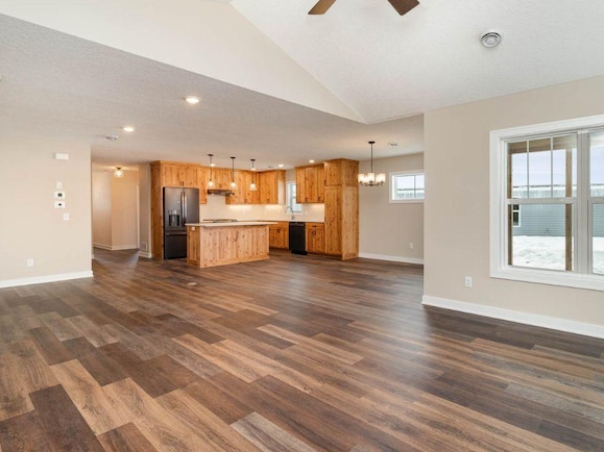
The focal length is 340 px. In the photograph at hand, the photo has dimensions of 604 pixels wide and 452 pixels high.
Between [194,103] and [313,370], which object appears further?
[194,103]

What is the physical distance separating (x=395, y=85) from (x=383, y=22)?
96cm

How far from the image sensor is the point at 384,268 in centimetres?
733

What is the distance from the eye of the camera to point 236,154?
786cm

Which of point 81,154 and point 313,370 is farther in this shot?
point 81,154

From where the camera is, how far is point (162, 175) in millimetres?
8804

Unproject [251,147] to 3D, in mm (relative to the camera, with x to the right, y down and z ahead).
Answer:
(-1016, -1612, 6912)

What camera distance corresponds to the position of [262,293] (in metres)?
5.22

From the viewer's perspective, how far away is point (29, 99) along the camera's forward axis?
395 centimetres

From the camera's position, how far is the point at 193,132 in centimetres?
559

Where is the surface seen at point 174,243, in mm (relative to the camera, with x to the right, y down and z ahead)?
(-3289, 436, 8916)

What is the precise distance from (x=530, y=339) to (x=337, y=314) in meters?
2.00

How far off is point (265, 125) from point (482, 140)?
2.95 metres

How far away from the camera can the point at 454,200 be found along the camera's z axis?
13.8ft

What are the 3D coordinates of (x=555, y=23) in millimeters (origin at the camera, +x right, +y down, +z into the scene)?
(2152, -1723, 2769)

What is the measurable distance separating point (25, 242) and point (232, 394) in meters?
5.67

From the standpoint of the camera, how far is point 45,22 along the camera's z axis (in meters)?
2.42

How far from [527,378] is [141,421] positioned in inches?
106

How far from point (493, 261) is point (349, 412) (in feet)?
8.87

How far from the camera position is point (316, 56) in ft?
12.4

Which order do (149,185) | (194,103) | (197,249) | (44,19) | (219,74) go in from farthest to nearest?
(149,185) → (197,249) → (194,103) → (219,74) → (44,19)

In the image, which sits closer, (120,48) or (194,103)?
(120,48)

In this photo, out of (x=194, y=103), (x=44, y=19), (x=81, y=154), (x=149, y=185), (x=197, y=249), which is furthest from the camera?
(x=149, y=185)
